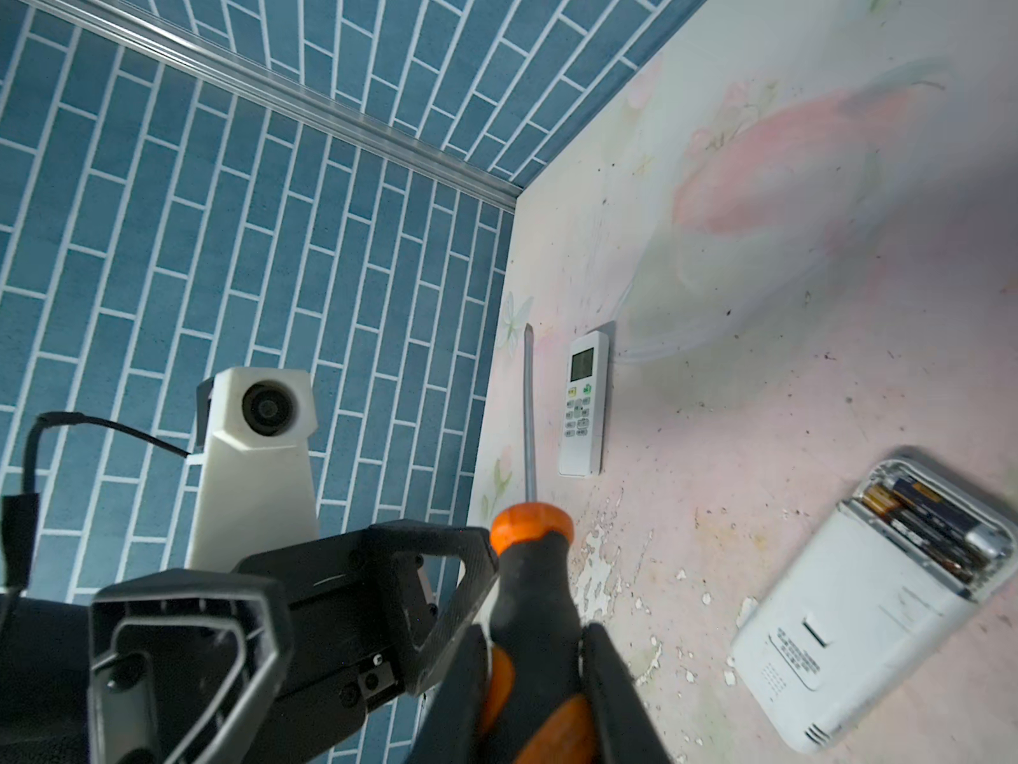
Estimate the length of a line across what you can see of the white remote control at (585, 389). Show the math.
True span ≈ 13.0 cm
Edges: (578, 476), (590, 332)
Span in pixels = √((590 − 578)² + (476 − 332)²) = 144 px
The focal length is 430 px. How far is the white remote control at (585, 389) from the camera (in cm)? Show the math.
Distance from the camera = focal length × true span / span in pixels = 430 × 13.0 / 144 = 38.8 cm
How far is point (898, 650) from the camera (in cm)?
17.7
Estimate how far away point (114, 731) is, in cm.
9.8
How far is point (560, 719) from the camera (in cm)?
6.5
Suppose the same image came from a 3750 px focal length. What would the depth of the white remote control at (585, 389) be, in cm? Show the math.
Distance from the camera = focal length × true span / span in pixels = 3750 × 13.0 / 144 = 338.5 cm
